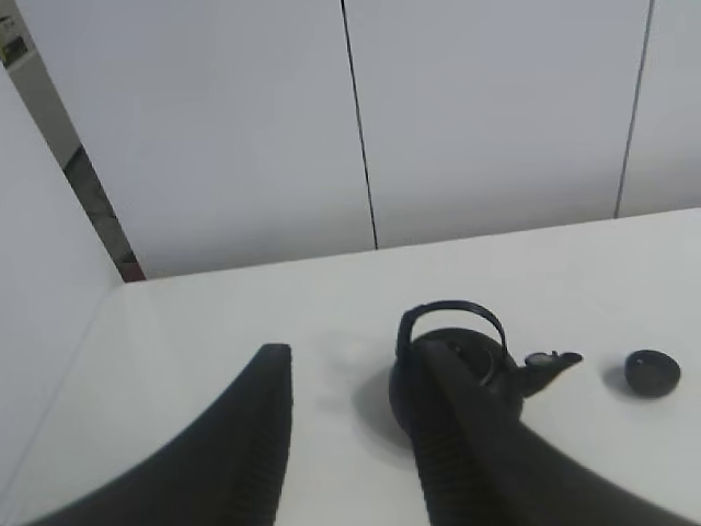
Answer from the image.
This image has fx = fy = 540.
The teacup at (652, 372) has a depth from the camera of 53.2cm.
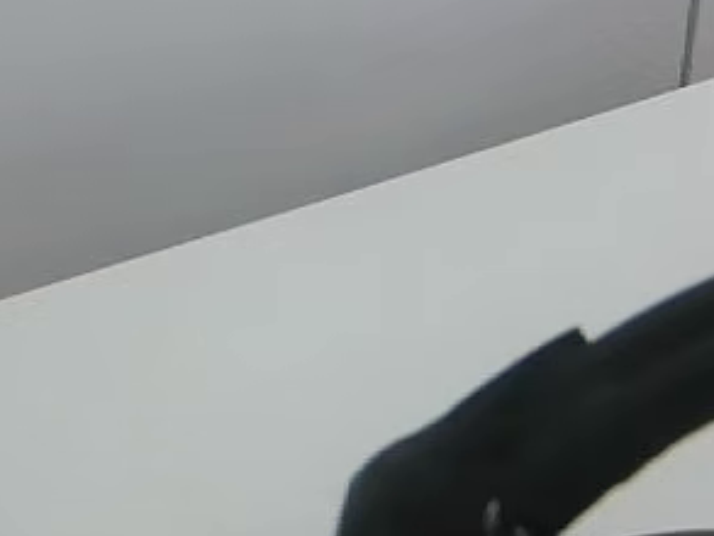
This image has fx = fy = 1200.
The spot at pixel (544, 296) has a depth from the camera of 39.1cm.
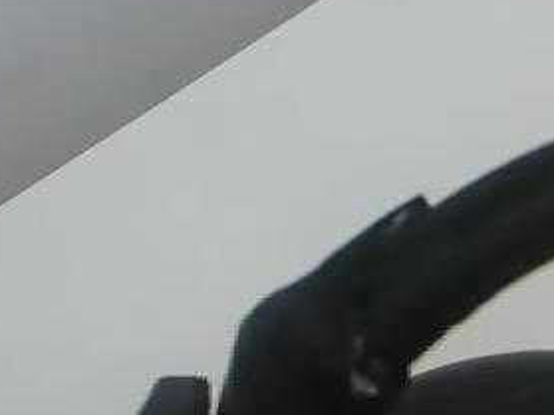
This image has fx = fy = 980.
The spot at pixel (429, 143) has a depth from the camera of 34.2cm.
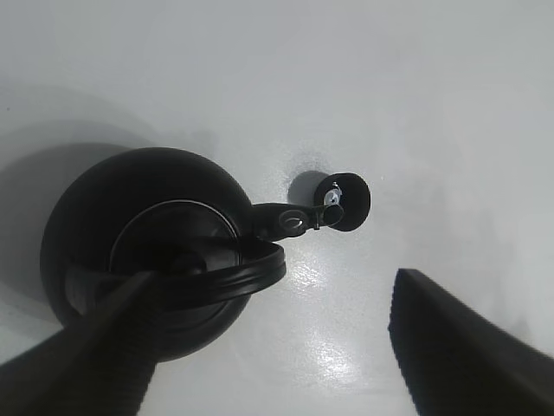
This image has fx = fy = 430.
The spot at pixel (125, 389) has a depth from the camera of 9.4cm.
